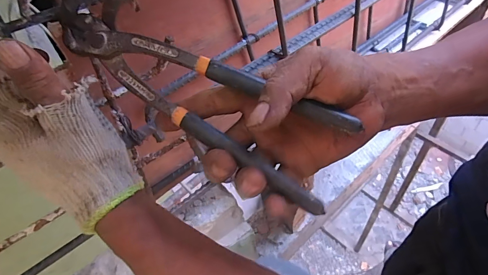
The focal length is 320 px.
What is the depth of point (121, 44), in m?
0.21
